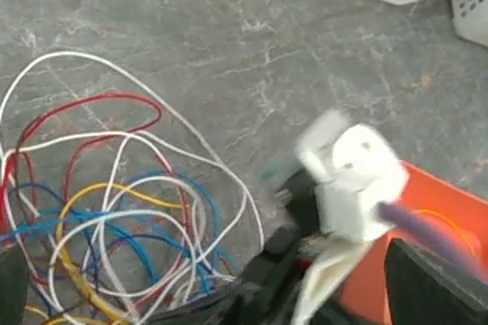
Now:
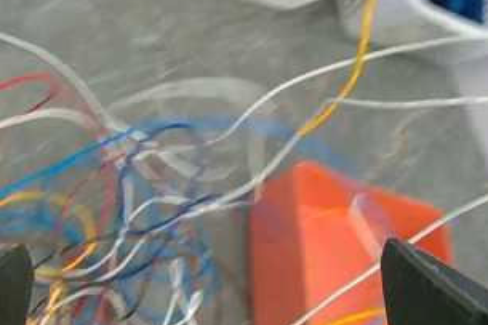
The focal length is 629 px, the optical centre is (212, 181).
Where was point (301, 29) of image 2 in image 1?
[409, 26]
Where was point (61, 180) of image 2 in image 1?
[162, 154]
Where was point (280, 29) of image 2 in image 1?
[389, 24]
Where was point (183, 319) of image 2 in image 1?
hidden
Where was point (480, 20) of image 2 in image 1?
out of view
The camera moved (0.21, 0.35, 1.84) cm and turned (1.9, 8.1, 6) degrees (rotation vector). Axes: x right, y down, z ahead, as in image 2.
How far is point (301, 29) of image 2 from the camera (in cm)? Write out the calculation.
Match in image 1: (409, 26)
Lens distortion: small
Without the rotation = (409, 26) rotated by (-1.9, -8.1, -6) degrees = (299, 38)
Disparity in y = 38 - 29 = 9 px, too small to triangulate
Depth by eye ≈ 63.7 cm
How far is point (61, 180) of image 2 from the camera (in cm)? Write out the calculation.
Match in image 1: (162, 154)
Lens distortion: small
Without the rotation = (162, 154) rotated by (-1.9, -8.1, -6) degrees = (70, 185)
Disparity in x = 70 - 61 = 9 px, too small to triangulate
Depth by eye ≈ 41.1 cm
